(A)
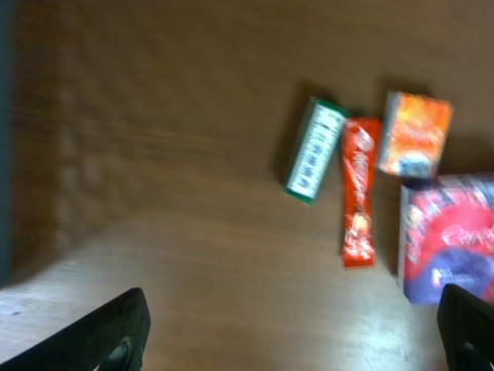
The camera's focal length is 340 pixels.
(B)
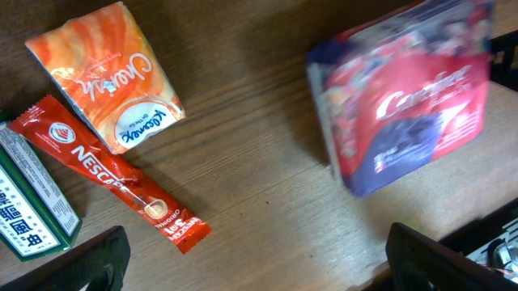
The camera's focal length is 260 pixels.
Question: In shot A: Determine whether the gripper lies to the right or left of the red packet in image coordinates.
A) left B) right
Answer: A

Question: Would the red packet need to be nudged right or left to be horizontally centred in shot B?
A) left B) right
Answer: B

